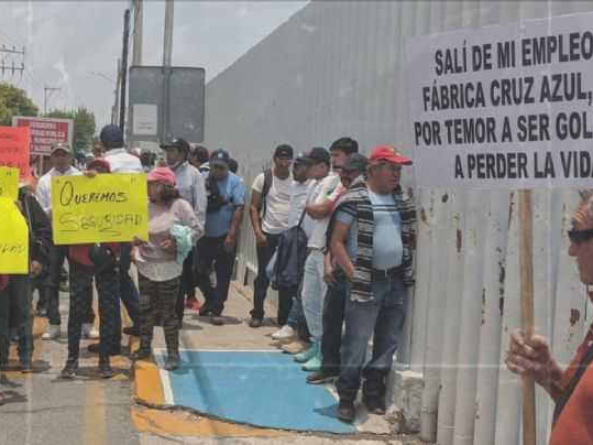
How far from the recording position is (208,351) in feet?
22.1

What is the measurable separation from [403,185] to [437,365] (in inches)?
48.7

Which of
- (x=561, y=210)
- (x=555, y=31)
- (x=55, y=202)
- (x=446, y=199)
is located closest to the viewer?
(x=555, y=31)

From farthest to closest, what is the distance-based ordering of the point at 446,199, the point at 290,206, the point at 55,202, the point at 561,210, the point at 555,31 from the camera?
the point at 290,206 > the point at 55,202 > the point at 446,199 > the point at 561,210 > the point at 555,31

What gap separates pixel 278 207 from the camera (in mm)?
7775

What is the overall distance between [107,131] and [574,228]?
5427mm

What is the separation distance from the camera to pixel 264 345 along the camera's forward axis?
7.07 metres

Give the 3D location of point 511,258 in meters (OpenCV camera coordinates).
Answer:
(1.14, 0.19, 4.01)

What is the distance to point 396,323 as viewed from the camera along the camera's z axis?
5.04 m

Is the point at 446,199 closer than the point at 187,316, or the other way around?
the point at 446,199

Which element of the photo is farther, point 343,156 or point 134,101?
point 134,101

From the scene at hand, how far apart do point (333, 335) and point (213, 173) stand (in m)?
2.95

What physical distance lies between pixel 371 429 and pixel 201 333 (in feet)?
9.66

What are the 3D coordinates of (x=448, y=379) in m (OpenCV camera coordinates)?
(0.92, 0.95, 4.56)

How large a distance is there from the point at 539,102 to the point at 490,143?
22 centimetres

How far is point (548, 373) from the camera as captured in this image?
2.33 meters

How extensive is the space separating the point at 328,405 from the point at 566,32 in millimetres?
3606

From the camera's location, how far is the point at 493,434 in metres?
4.15

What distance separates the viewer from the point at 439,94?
9.15ft

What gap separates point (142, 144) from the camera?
1149cm

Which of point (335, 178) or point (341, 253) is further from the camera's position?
point (335, 178)

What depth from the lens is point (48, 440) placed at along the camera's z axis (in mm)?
4584

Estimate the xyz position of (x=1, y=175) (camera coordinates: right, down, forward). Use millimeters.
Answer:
(-2189, -347, 5534)
